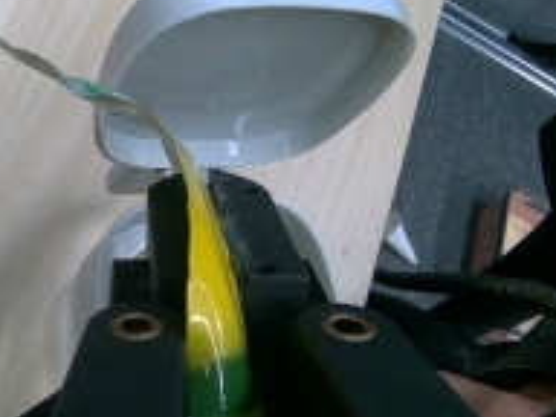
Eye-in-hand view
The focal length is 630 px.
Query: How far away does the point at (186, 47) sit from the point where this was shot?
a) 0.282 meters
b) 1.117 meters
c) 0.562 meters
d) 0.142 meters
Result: d)
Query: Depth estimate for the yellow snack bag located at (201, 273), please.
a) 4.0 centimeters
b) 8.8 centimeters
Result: b)
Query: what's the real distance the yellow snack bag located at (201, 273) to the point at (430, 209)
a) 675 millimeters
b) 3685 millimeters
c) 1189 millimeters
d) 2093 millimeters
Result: c)
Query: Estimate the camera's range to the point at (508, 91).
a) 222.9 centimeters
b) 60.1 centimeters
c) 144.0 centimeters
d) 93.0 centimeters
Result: c)
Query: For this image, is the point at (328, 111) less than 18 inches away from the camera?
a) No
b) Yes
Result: b)
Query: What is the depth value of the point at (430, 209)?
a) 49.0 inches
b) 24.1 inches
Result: a)
